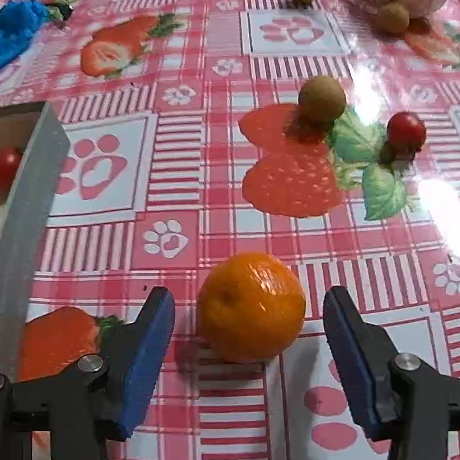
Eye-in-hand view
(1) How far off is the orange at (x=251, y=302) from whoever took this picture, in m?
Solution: About 0.101 m from the camera.
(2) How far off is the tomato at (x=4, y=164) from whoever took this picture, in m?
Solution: About 0.155 m from the camera.
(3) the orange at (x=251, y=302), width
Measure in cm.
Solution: Around 3.5 cm, I'd say.
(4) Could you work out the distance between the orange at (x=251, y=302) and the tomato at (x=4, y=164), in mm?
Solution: Best guess: 151 mm.
